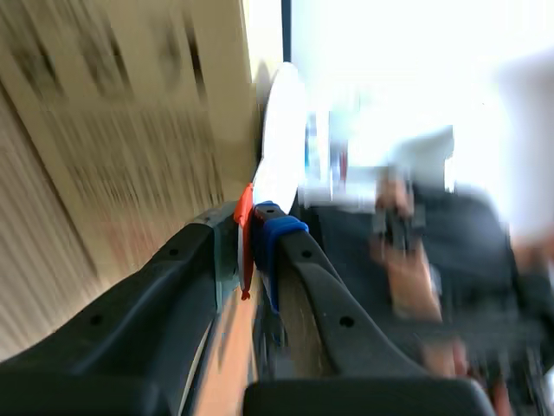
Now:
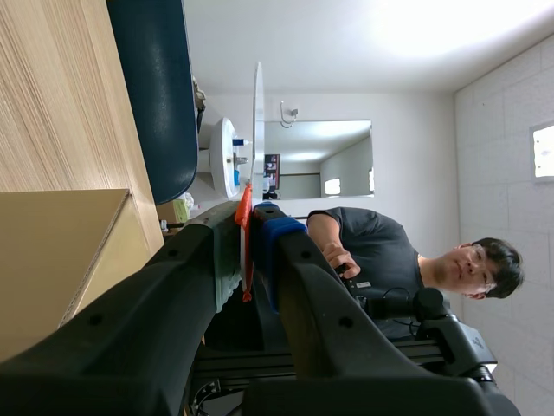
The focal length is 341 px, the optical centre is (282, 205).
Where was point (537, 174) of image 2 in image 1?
out of view
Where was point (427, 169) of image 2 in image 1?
[517, 165]
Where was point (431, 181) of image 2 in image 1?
[521, 179]
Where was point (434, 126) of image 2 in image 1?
[529, 119]
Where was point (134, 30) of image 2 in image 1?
out of view
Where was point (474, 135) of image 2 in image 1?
out of view
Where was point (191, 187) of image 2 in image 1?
hidden
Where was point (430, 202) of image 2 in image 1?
[519, 202]
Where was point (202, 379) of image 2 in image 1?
[271, 330]
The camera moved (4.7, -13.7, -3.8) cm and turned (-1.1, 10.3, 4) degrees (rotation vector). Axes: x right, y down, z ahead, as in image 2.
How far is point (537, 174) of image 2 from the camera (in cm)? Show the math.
In image 1: out of view, so can't triangulate
Depth ≈ 185.1 cm
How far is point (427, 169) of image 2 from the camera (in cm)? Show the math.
In image 1: (517, 165)
Lens distortion: small
With the camera's turn undone = (517, 165) rotated by (1.1, -10.3, -4) degrees = (433, 150)
Disparity in y = 150 - 169 = -19 px
Pixels from centre = 150 - 205 = -55 px
Depth = (focal length * move down - pixels from centre * move ahead) / disparity = (341 * (-13.7) - (-55) * (-3.8)) / (-19) = (-4671.7 - 209) / (-19) = -4880.7 / (-19) = 256.9 cm
